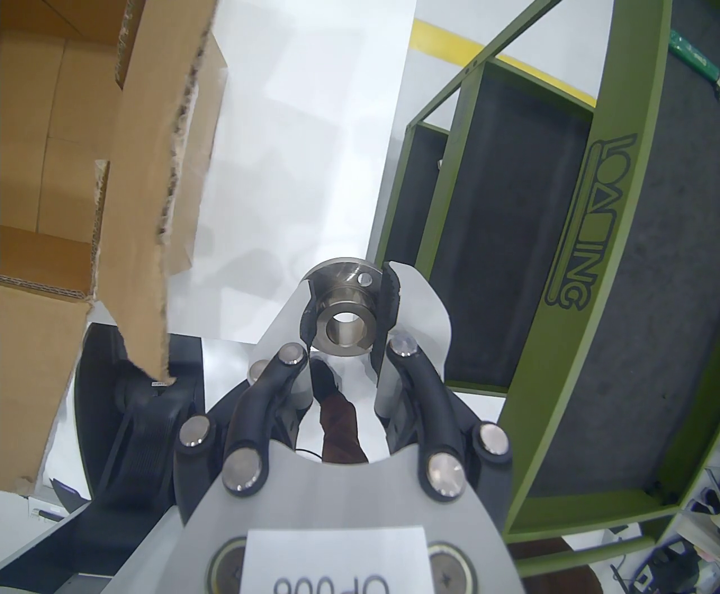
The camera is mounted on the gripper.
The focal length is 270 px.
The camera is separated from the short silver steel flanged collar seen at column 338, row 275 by thirteen centimetres.
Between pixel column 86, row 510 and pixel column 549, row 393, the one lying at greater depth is pixel column 86, row 510.
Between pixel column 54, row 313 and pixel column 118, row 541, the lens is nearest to pixel column 54, row 313.
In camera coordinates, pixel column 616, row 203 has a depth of twenty-one centimetres.
